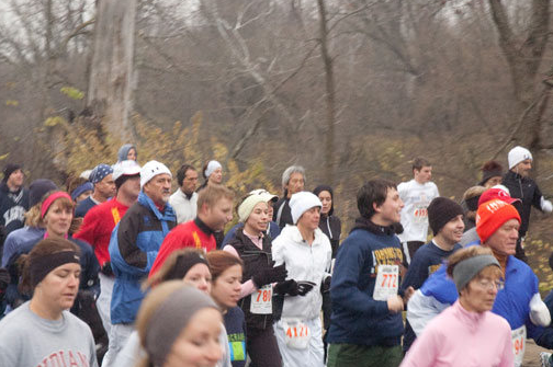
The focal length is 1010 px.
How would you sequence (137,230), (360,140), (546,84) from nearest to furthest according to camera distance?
(137,230), (546,84), (360,140)

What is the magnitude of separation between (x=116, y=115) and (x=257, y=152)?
284 inches

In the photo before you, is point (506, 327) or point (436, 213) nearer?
point (506, 327)

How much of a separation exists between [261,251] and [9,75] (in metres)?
21.4

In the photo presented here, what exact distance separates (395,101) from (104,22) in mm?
9309

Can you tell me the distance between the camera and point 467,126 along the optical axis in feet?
66.2

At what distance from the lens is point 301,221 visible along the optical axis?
293 inches

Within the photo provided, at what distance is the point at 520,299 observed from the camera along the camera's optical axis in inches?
228

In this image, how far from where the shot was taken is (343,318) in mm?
6423

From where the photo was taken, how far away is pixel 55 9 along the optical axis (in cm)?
2667

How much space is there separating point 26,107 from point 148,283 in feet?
69.5

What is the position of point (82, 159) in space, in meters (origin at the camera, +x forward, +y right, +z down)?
(16.90, -3.22, -0.40)

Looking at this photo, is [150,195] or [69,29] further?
[69,29]

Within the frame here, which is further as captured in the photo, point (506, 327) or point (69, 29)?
point (69, 29)

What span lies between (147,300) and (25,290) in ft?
5.33

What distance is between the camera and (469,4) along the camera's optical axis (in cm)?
1485

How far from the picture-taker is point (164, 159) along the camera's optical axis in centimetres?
1782

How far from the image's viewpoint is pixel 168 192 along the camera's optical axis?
7.85 meters

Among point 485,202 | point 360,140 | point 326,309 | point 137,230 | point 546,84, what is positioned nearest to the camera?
point 485,202

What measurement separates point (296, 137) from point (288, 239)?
16658 mm

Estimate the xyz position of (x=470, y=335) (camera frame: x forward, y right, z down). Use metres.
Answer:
(4.89, 0.94, 0.74)

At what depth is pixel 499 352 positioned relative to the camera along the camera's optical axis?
16.3 feet

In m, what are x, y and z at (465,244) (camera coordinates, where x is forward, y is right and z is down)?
(7.85, 1.47, 0.48)
